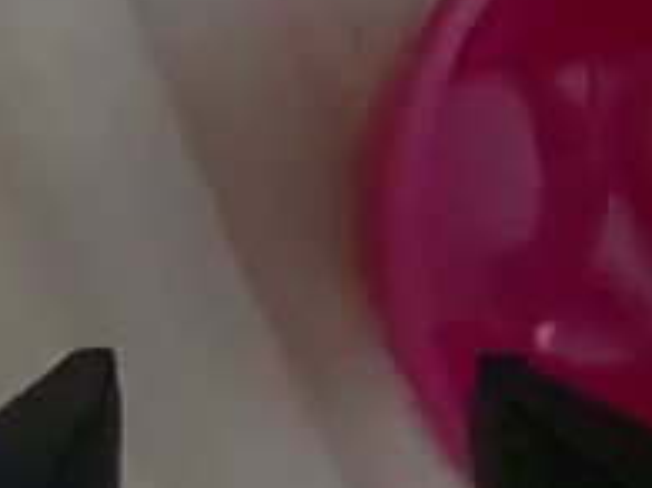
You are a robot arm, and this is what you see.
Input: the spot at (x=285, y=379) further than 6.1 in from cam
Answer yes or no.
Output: Yes.
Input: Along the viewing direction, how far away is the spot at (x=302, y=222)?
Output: 8.4 in.
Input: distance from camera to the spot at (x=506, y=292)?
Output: 8.7 in.
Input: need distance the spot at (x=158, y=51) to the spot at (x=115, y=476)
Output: 4.5 in.
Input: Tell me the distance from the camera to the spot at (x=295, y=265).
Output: 8.4 in.
